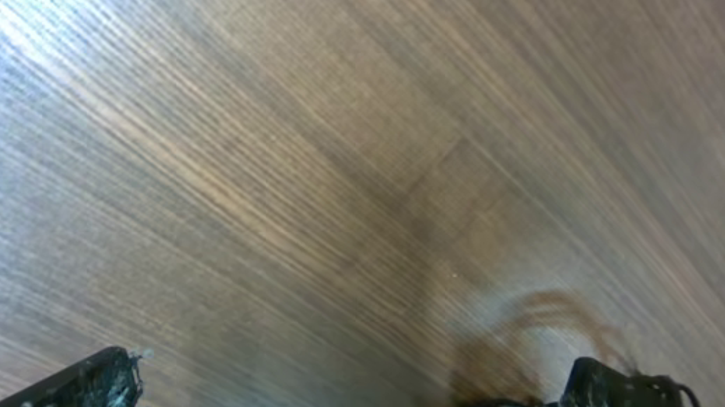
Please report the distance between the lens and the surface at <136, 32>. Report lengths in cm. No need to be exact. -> 17
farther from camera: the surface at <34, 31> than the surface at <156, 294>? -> no
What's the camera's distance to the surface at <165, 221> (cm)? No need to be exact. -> 18
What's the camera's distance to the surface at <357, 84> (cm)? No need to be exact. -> 20
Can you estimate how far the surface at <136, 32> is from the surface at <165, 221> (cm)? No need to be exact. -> 7
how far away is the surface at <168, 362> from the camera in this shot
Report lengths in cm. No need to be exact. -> 19
